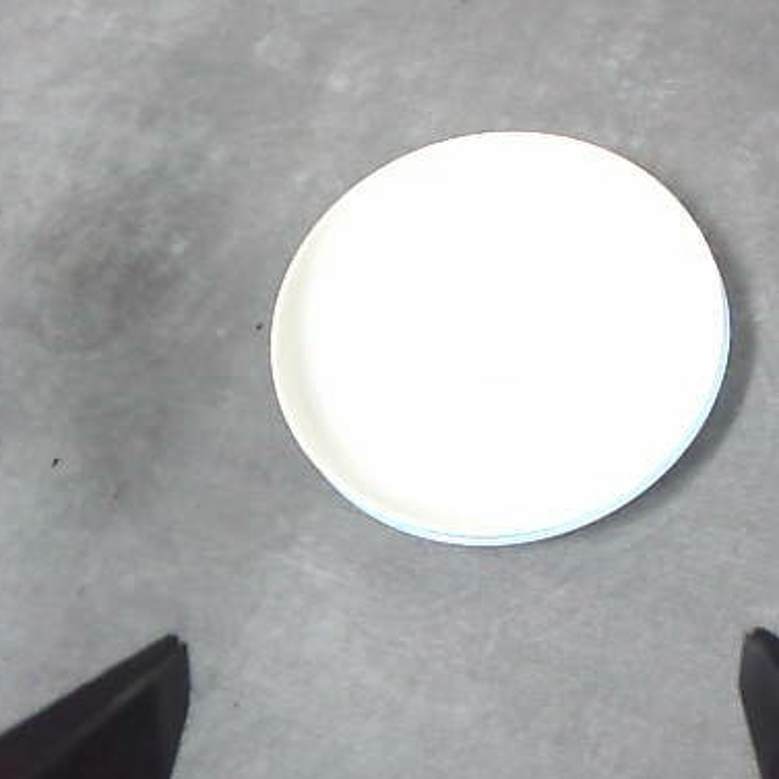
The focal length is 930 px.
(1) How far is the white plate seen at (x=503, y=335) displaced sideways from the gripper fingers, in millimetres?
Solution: The left/right displacement of the white plate seen at (x=503, y=335) relative to the tool tip is 18 mm to the right.
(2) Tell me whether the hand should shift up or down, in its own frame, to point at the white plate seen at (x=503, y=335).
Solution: For pointing at the white plate seen at (x=503, y=335), the required vertical shift in the gripper's frame is down.
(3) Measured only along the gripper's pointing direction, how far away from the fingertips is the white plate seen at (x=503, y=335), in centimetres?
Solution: Measured along the approach axis, the fingertips are short of the white plate seen at (x=503, y=335) by 32.7 cm.
